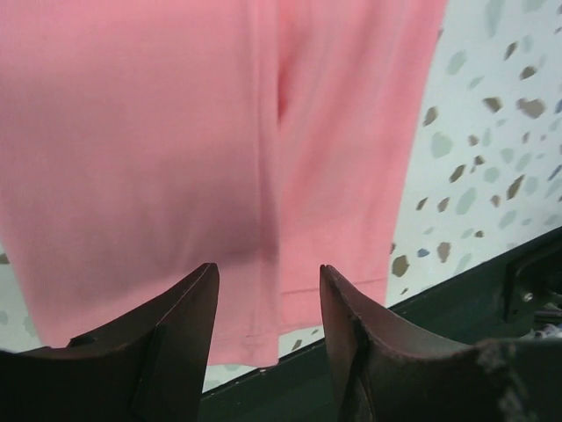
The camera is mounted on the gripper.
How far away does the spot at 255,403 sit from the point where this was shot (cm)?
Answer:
23.6
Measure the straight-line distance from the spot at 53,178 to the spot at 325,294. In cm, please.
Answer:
11.8
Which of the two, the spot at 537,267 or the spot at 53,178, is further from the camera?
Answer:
spot at 537,267
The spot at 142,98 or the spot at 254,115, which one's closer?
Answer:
spot at 142,98
